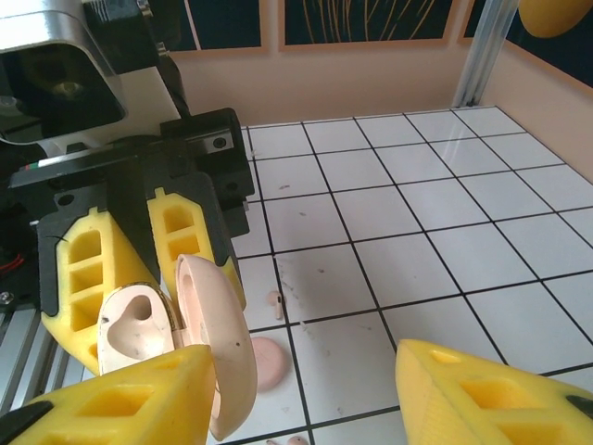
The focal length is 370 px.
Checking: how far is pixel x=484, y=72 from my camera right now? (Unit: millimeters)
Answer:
739
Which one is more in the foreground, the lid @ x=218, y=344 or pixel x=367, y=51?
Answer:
lid @ x=218, y=344
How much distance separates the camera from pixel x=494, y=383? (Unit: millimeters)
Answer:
69
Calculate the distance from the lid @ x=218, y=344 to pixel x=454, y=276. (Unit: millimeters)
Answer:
392
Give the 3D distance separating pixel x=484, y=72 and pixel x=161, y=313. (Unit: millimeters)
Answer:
830
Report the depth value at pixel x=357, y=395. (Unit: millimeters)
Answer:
330
